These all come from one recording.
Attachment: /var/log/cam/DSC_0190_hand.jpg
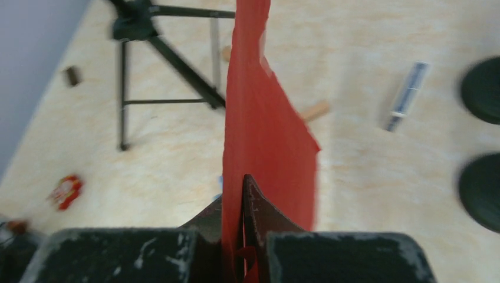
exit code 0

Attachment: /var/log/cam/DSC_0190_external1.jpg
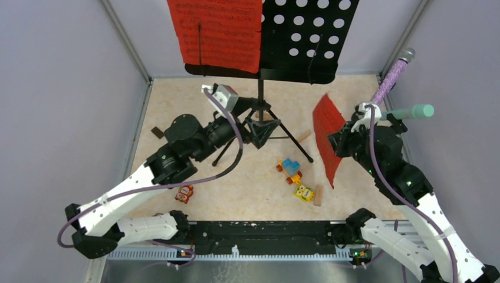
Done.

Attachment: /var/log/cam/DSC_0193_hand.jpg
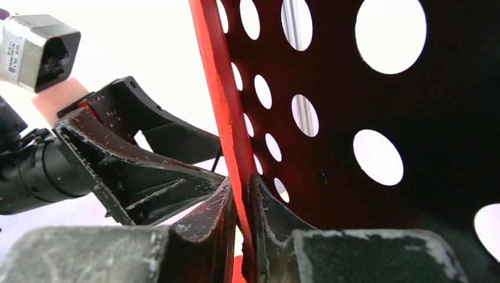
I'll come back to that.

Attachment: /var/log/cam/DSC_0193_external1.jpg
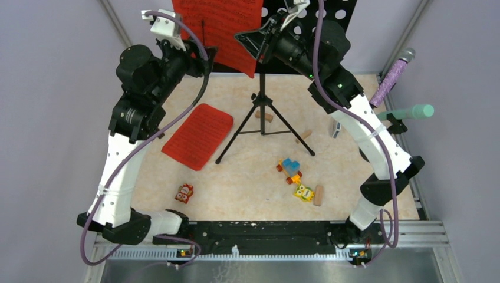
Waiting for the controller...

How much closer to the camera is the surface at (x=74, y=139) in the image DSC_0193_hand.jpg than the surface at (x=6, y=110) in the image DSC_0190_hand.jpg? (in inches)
20.1 inches.

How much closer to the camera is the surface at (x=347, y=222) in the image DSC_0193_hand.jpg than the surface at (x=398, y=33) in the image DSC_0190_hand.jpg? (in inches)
12.8 inches.

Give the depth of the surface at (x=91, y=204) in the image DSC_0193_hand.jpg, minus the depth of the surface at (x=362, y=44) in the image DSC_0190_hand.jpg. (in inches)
7.4 inches.

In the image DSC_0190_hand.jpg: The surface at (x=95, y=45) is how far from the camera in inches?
27.6 inches.

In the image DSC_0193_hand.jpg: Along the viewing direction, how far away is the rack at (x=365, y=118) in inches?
3.8 inches.

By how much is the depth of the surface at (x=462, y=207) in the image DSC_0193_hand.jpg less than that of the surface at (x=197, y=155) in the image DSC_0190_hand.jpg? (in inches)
16.6 inches.

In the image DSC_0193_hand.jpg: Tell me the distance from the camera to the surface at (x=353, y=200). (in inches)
4.7 inches.

